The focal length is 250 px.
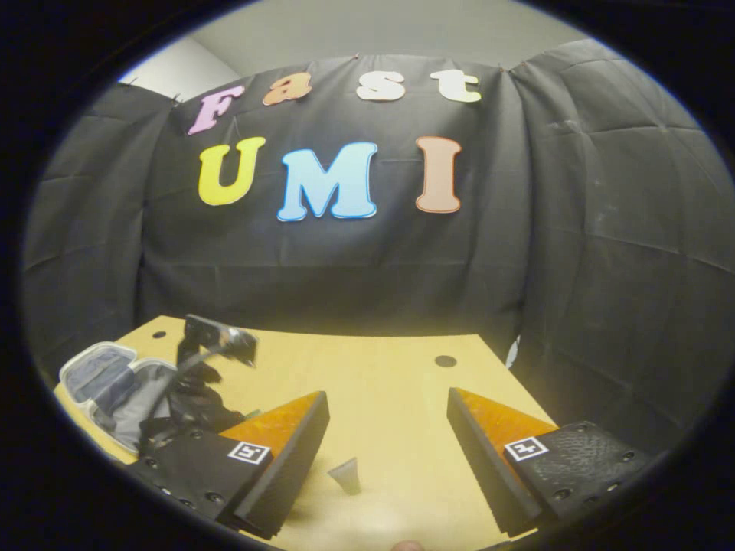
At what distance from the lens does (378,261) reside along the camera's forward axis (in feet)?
2.303

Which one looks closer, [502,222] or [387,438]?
[387,438]

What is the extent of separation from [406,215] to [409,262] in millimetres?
154

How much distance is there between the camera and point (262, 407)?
0.351m

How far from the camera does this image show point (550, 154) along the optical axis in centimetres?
48.3

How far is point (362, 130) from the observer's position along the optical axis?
65.2 cm

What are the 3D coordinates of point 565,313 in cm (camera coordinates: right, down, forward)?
(51.1, 10.9, 47.7)

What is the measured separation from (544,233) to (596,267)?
204 mm

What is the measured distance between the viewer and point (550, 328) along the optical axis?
1.713 ft

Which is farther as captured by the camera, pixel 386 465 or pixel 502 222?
pixel 502 222

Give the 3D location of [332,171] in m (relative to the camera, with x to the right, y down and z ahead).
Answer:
(-0.110, -0.357, 0.674)

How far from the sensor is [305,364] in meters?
0.498

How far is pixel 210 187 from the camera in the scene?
2.274 feet

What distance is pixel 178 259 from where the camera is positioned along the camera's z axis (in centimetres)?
72.4

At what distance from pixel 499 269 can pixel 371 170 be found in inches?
20.04

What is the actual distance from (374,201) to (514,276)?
0.490 metres
